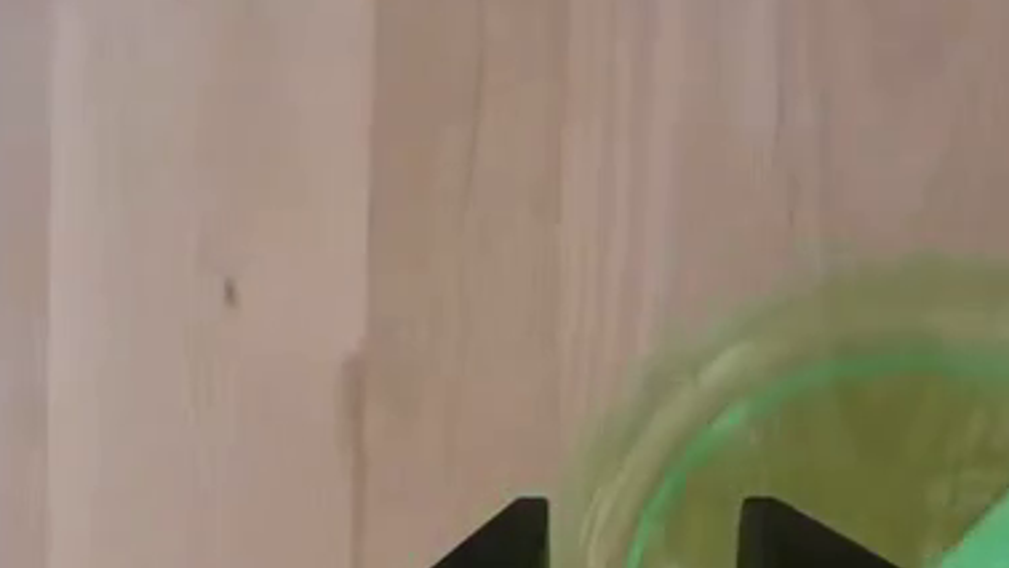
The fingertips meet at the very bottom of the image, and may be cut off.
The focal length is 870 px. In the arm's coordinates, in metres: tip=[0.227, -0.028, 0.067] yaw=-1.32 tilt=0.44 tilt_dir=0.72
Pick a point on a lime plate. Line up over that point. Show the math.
Lime plate: pixel (959, 553)
Spot straight below the gripper: (689, 504)
Offset right in the image: about 0.054 m
Offset up in the image: about -0.009 m
Image right, in the arm's axes = (cos(yaw), sin(yaw)) = (cos(-1.32), sin(-1.32)) = (0.248, -0.969)
Image up, in the arm's axes = (-sin(yaw), cos(yaw)) = (0.969, 0.248)
Move = offset right * image right + offset up * image up = 0.054 * (0.248, -0.969) + (-0.009) * (0.969, 0.248) = (0.005, -0.055) m
Target = tip + move = (0.227, -0.028) + (0.005, -0.055) = (0.232, -0.083) m
Length of the move = sqrt(0.005^2 + (-0.055)^2) = 0.055 m
Lined up before the move (within 0.02 m)? 0.055 >= 0.02, so no
